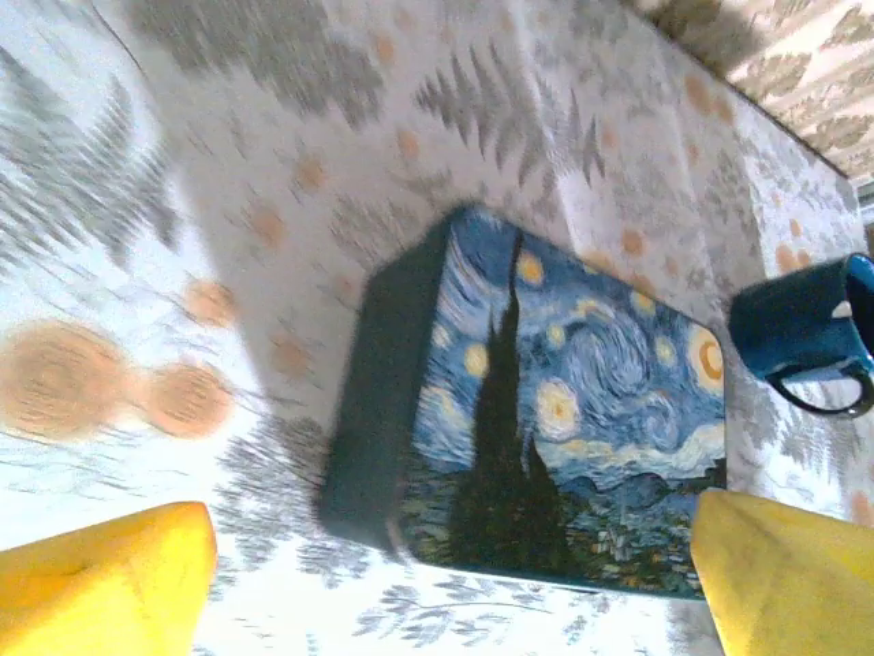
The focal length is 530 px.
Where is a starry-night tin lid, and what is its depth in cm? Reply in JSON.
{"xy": [568, 429], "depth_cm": 20.2}
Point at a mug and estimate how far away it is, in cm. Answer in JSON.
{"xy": [799, 327], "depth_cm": 37.7}
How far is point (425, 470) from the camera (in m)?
0.17
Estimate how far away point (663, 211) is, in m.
0.41
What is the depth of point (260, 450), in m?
0.21
